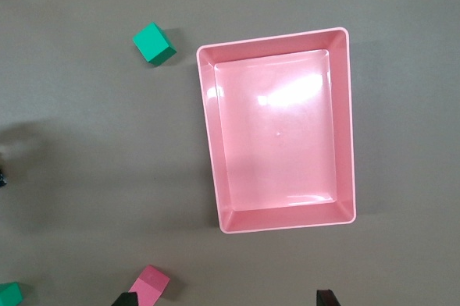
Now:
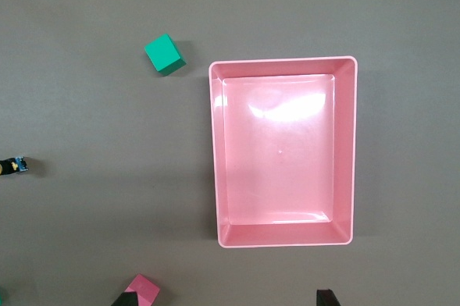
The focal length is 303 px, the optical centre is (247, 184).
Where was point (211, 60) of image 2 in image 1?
[199, 45]
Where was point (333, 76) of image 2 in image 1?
[327, 51]
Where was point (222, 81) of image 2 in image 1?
[214, 66]
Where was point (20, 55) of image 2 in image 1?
[15, 58]
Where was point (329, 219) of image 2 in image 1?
[333, 199]
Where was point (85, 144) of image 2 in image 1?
[85, 141]
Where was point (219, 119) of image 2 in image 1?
[213, 105]
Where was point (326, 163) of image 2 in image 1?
[326, 142]
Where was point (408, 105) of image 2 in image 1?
[409, 75]
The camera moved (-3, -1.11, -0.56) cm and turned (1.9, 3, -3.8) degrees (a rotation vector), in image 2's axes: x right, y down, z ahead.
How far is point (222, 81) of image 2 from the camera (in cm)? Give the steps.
In image 1: (214, 66)
Lens distortion: small
Without the rotation = (214, 66) rotated by (-1.9, -3, 3.8) degrees = (206, 74)
Shift in x = 206 − 222 = -16 px
Pixels from centre = 206 − 247 = -41 px
Depth = (focal length × move right − pixels from centre × move ahead) / shift = (303 × (-3) − (-41) × (-0.56)) / (-16) = (-909 − 22.96) / (-16) = -931.96 / (-16) = 58.2 cm
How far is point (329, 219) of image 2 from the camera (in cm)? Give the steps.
In image 1: (333, 199)
Lens distortion: small
Without the rotation = (333, 199) rotated by (-1.9, -3, 3.8) degrees = (315, 214)
Shift in x = 315 − 329 = -14 px
Pixels from centre = 315 − 247 = 68 px
Depth = (focal length × move right − pixels from centre × move ahead) / shift = (303 × (-3) − 68 × (-0.56)) / (-14) = (-909 − (-38.08)) / (-14) = -870.92 / (-14) = 62.2 cm
